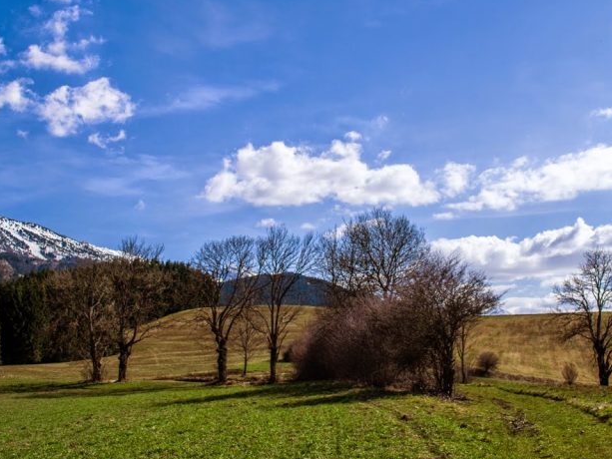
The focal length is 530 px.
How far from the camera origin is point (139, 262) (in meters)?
60.4

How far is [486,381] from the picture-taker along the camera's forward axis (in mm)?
54983

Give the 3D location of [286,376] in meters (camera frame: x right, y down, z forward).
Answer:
(-1.87, 15.30, 56.23)

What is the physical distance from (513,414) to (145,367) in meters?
62.0

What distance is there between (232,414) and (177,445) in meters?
7.58

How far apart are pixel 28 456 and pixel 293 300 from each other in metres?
46.0

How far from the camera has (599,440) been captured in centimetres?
1953

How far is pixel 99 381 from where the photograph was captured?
58.1 meters

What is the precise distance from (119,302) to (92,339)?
14.5 feet

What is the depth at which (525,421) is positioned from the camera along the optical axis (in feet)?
78.8

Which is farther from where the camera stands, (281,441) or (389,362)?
(389,362)

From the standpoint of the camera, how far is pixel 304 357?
5102 cm

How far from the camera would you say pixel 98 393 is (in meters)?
45.9

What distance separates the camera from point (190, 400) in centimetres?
3672

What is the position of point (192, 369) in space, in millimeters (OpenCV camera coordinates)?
(-14857, 18674, 73141)

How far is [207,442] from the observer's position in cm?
2063

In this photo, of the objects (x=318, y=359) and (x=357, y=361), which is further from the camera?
(x=318, y=359)

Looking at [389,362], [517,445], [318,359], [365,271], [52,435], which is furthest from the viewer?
[365,271]

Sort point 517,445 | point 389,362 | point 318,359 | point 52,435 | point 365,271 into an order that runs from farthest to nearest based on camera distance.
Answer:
point 365,271, point 318,359, point 389,362, point 52,435, point 517,445

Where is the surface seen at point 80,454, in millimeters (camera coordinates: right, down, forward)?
(-7865, 7929, 19927)

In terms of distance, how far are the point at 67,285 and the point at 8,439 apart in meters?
37.1

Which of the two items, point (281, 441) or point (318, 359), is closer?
point (281, 441)

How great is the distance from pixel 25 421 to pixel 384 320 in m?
21.9
